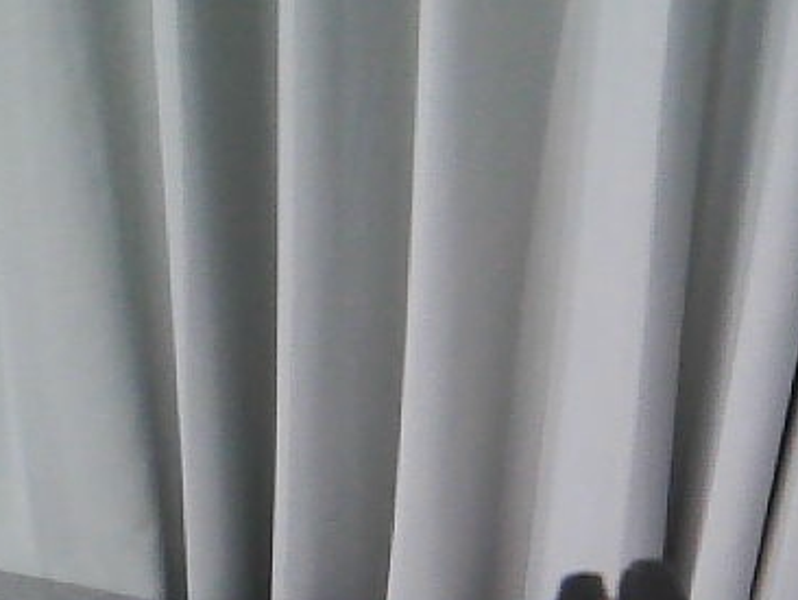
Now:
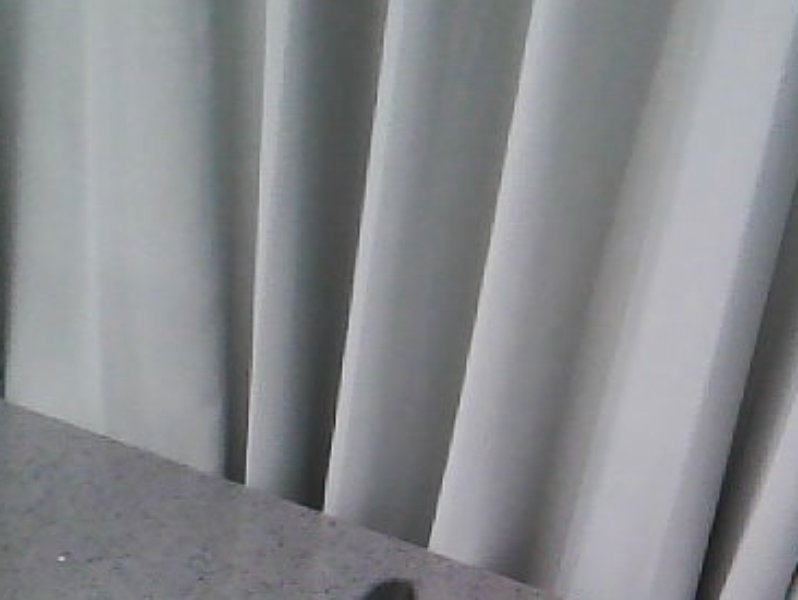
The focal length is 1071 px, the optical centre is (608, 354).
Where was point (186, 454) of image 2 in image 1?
[125, 585]
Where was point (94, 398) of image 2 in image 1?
[26, 542]
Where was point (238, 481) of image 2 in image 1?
out of view
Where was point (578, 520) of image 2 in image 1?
[530, 589]
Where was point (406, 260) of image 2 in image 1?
[328, 354]
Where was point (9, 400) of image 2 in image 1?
out of view
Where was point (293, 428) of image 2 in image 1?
[232, 541]
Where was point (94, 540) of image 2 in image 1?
out of view
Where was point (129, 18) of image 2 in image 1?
[29, 155]
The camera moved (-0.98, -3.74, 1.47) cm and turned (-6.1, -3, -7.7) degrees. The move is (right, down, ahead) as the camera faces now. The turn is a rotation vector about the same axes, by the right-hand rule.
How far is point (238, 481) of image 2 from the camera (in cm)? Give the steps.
Same point in image 1: out of view, so can't triangulate
Estimated depth ≈ 79.2 cm
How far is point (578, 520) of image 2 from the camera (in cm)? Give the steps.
Same point in image 1: (530, 589)
Lens distortion: small
Corrected for the turn = (530, 589) rotated by (6.1, 3, 7.7) degrees = (564, 463)
Disparity in y = 463 - 520 = -57 px
Pixels from centre = 463 - 354 = 109 px
Depth = (focal length · move down - pixels from centre · move ahead) / disparity = (1071 · (-3.74) - 109 · 1.47) / (-57) = (-4005.54 - 160.23) / (-57) = -4165.77 / (-57) = 73.1 cm
